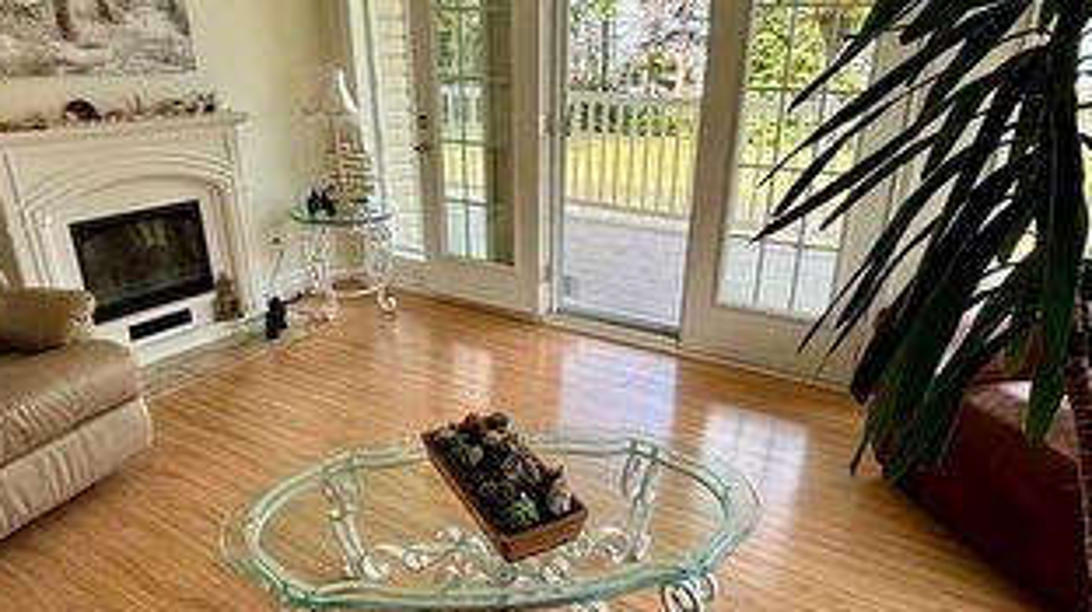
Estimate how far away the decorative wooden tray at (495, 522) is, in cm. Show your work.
Opposite edges: (443, 427), (538, 556)
Physical size: about 33.1 cm
Size in the image = sqrt((538 - 443)^2 + (556 - 427)^2) = 160 px
Focal length: about 690 px
Depth = focal length * physical size / size in the image = 690 * 33.1 / 160 = 142.7 cm
